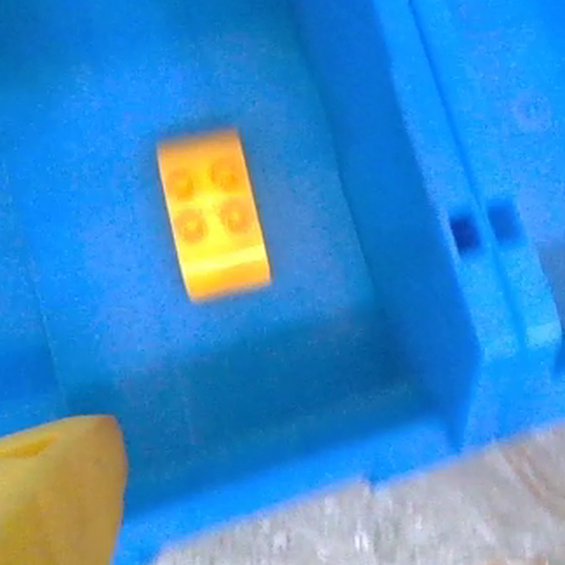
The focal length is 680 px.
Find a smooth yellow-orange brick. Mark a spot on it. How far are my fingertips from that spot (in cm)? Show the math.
Where the fingertips would meet: pixel (364, 452), depth ≈ 9.3 cm
Smooth yellow-orange brick: pixel (204, 176), depth ≈ 25.3 cm
Ahead = object depth - fingertip depth = 25.3 - 9.3 = 16.0 cm
Right of the fingertips ≈ -5.7 cm
Down from the fingertips ≈ -4.2 cm
Distance = √(ahead² + right² + down²) = √(16.0² + (-5.7)² + (-4.2)²) = 17.5 cm
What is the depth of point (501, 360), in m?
0.172
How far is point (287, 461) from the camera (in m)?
0.214
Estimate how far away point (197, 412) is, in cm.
25.8
